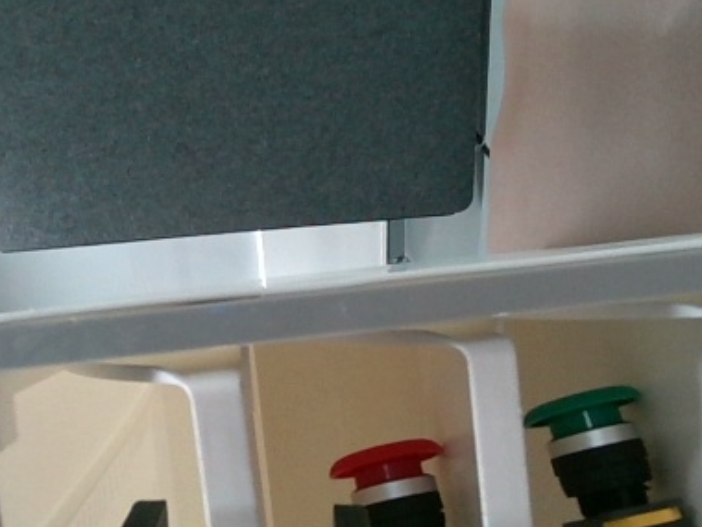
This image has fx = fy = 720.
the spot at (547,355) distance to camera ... 9.5 inches.
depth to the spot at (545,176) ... 20.3 inches.
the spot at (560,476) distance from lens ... 9.3 inches.
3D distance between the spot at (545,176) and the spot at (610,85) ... 4.0 inches.
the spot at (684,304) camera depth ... 7.4 inches.
